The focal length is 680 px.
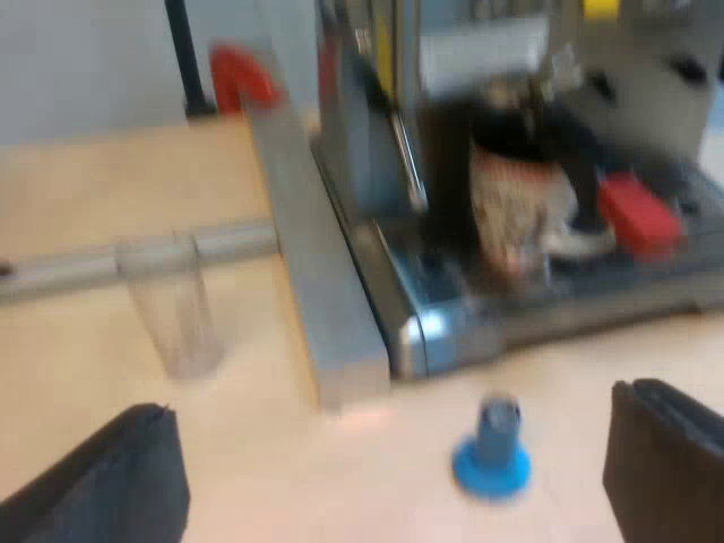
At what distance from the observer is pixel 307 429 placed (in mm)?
476

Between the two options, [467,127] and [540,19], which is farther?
[467,127]

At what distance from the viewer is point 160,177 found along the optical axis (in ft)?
2.338

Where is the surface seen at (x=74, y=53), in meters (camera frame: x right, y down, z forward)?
(-0.469, -0.372, 1.093)

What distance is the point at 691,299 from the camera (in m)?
0.519

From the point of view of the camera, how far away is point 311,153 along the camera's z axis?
65.4cm

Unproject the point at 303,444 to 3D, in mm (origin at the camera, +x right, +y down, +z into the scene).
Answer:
(-46, 106, 467)

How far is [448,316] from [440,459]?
97 mm

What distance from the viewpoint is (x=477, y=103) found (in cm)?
46.5

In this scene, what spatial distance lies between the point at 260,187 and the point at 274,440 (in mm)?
310

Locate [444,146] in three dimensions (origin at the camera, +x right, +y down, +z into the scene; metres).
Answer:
(0.055, -0.108, 0.520)

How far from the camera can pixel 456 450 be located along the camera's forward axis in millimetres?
453

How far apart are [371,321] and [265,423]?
0.338ft

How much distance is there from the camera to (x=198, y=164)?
0.730m

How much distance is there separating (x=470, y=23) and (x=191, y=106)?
2.335 ft

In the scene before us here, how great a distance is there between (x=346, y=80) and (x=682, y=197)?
0.298 meters

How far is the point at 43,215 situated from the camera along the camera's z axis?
0.667 meters

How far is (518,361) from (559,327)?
0.041 m

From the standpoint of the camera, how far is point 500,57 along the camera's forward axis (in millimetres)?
359

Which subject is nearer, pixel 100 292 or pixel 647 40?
pixel 647 40

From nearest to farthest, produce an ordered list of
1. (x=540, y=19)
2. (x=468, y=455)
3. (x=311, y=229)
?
(x=540, y=19), (x=468, y=455), (x=311, y=229)

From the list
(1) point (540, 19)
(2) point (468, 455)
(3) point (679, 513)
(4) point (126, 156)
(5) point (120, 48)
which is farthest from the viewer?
(5) point (120, 48)

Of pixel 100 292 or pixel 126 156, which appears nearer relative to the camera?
pixel 100 292
